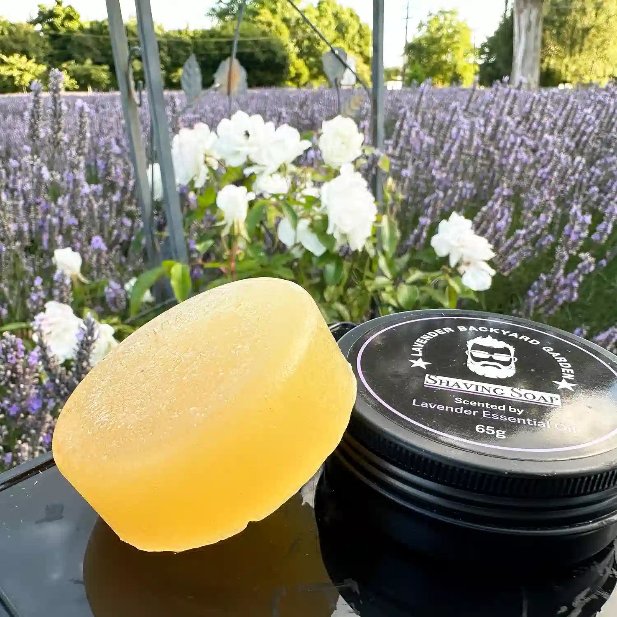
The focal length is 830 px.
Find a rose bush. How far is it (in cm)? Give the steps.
Location: (307, 222)
Opposite edges: (154, 187), (490, 281)
Size in the image = √((490 - 154)² + (281 - 187)²) = 349 px
True size ≈ 40.7 cm
Depth = focal length × true size / size in the image = 830 × 40.7 / 349 = 96.8 cm
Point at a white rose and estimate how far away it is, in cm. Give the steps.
Location: (349, 208)
Opposite edges: (342, 166), (356, 250)
Size in the image = √((356 - 342)² + (250 - 166)²) = 85 px
True size ≈ 9.3 cm
Depth = focal length × true size / size in the image = 830 × 9.3 / 85 = 90.8 cm
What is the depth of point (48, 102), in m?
1.04
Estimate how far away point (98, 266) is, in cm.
107.4
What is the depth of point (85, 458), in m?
0.59
